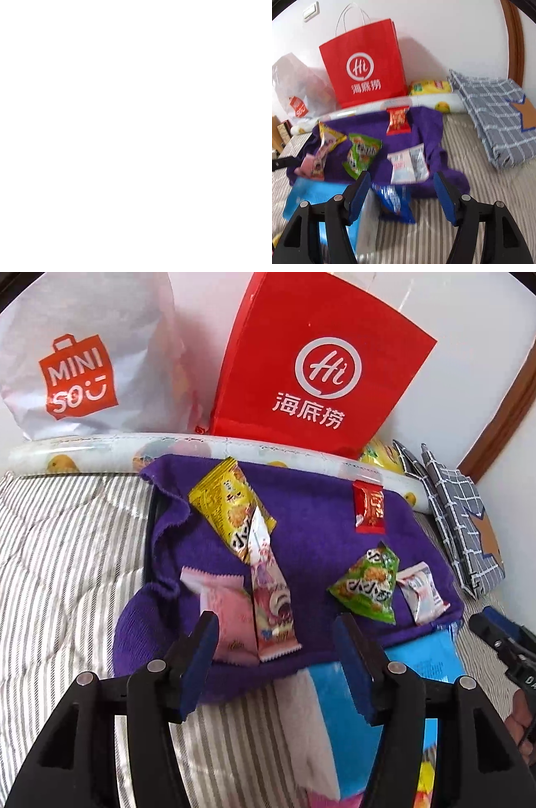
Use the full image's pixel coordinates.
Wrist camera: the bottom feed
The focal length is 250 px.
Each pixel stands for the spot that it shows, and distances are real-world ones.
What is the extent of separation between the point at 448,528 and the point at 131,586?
458mm

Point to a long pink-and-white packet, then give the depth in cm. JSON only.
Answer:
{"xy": [270, 598], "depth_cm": 17.4}

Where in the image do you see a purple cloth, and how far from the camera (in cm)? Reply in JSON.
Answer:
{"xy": [313, 528], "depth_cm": 28.0}

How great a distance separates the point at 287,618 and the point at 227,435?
241 millimetres

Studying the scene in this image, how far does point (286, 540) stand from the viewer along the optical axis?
0.834 feet

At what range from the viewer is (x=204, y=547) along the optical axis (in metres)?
0.22

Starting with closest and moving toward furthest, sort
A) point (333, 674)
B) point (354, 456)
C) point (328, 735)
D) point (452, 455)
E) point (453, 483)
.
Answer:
1. point (328, 735)
2. point (333, 674)
3. point (354, 456)
4. point (453, 483)
5. point (452, 455)

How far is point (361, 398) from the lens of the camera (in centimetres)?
28.0

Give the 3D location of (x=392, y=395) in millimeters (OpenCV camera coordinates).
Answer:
(165, -199, 274)

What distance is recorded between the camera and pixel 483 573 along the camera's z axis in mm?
333

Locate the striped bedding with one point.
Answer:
[45,561]

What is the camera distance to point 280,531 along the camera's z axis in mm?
260

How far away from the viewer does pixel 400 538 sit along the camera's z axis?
32.0 centimetres

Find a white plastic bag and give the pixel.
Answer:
(78, 371)

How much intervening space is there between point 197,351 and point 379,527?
1.216ft

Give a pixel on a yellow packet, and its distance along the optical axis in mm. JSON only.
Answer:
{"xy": [226, 503], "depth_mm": 206}

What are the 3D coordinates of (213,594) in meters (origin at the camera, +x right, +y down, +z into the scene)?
(-0.036, 0.036, 0.163)

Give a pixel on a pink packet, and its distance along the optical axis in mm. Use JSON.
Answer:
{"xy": [226, 619], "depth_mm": 156}

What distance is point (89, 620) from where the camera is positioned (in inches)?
5.84

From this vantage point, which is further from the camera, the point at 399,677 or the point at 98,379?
the point at 98,379

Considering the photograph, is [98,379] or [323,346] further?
[323,346]

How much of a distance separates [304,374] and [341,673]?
0.984ft

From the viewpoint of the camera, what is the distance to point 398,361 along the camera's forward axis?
23.0 centimetres
